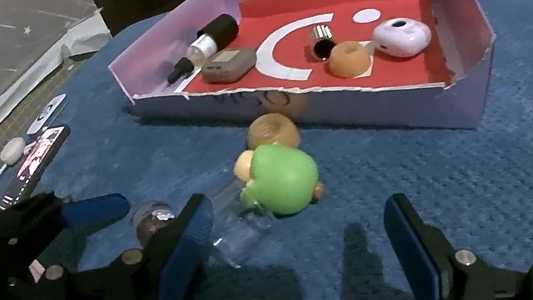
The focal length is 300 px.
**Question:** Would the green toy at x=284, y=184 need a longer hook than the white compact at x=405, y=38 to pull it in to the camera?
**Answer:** no

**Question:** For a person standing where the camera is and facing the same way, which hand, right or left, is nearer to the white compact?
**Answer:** right

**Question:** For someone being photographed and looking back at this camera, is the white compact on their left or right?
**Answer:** left

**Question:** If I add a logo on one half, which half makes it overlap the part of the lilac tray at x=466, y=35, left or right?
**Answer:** right

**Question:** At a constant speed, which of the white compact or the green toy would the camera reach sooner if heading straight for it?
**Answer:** the green toy

